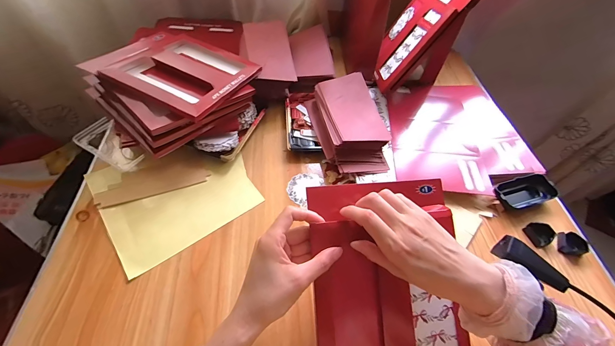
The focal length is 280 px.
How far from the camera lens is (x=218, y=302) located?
0.38 metres

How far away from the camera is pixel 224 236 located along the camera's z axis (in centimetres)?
44.1

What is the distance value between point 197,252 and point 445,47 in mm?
620

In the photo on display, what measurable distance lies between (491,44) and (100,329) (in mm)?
1514

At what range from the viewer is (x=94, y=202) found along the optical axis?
1.474 ft

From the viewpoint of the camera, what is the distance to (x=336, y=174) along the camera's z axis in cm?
52.1

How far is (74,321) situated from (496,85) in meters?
1.58

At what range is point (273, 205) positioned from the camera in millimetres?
478

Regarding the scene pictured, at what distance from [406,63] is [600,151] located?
1.21 m

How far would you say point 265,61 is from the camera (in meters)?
0.58

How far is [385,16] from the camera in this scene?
53.3 cm

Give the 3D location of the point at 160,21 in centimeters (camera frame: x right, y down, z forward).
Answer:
(-37.5, -38.7, 71.9)

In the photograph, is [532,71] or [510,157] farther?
[532,71]

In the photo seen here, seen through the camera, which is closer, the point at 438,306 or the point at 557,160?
the point at 438,306

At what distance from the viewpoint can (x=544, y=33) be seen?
3.393 feet

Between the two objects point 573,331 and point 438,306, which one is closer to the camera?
point 573,331

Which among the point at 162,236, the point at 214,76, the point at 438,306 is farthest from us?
the point at 214,76

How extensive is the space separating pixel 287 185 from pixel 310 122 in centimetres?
15.7

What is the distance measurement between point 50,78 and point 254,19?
2.273 feet

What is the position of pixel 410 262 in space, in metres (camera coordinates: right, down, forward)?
(0.104, 0.090, 0.285)

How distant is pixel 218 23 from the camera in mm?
742

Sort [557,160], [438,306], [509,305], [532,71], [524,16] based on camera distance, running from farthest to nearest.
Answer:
[557,160]
[532,71]
[524,16]
[438,306]
[509,305]

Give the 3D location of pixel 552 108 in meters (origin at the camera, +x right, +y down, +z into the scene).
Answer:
(1.009, -0.265, 1.161)
